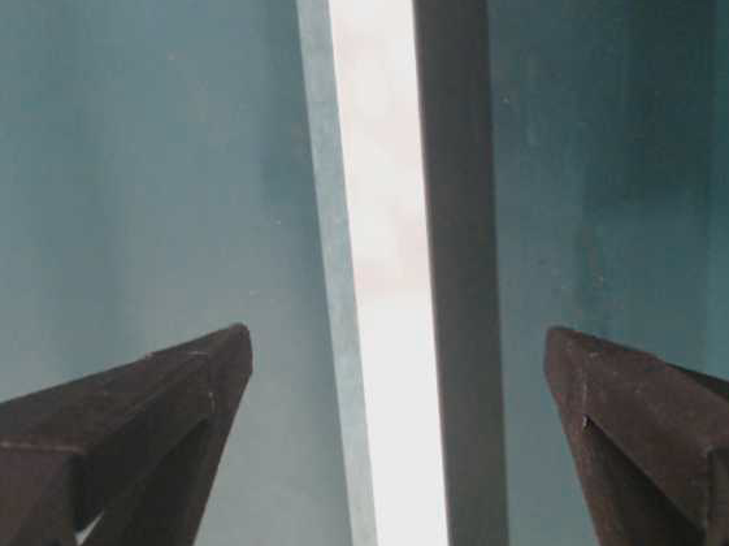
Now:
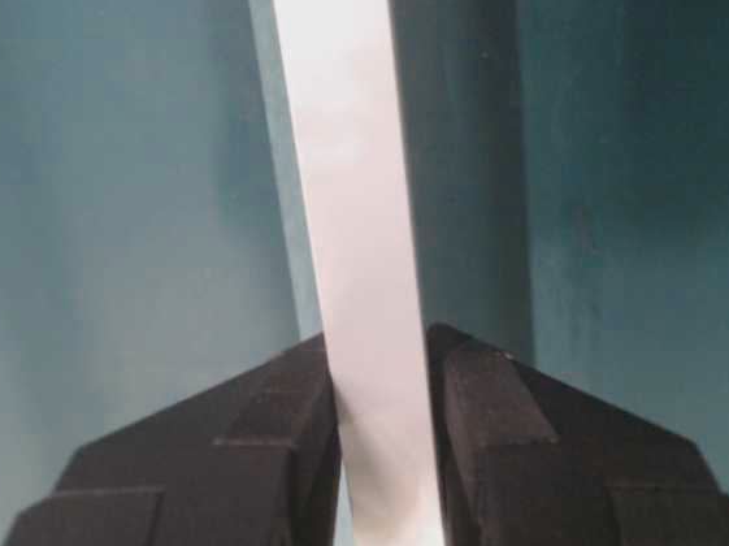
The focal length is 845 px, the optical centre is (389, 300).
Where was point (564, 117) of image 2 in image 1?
[578, 157]
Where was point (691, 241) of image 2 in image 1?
[692, 270]
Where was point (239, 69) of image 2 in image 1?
[289, 108]
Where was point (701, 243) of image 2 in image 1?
[700, 273]
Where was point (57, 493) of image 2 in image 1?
on the gripper
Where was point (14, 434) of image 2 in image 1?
hidden
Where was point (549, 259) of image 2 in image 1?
[562, 284]
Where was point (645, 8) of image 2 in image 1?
[651, 62]
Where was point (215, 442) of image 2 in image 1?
on the gripper
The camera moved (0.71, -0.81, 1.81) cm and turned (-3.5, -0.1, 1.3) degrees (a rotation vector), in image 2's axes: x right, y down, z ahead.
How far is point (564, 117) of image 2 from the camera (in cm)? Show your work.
Match in image 1: (578, 157)
Lens distortion: small
Without the rotation = (578, 157) rotated by (3.5, 0.1, -1.3) degrees = (578, 99)
Disparity in y = 99 - 117 = -18 px
Pixels from centre = 99 - 300 = -201 px
Depth = (focal length * move down - pixels from centre * move ahead) / disparity = (845 * (-0.81) - (-201) * 1.81) / (-18) = (-684.45 - (-363.81)) / (-18) = -320.64 / (-18) = 17.8 cm
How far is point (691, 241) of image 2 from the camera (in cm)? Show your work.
Match in image 1: (692, 270)
Lens distortion: small
Without the rotation = (692, 270) rotated by (3.5, 0.1, -1.3) degrees = (694, 211)
Disparity in y = 211 - 241 = -30 px
Pixels from centre = 211 - 300 = -89 px
Depth = (focal length * move down - pixels from centre * move ahead) / disparity = (845 * (-0.81) - (-89) * 1.81) / (-30) = (-684.45 - (-161.09)) / (-30) = -523.36 / (-30) = 17.4 cm
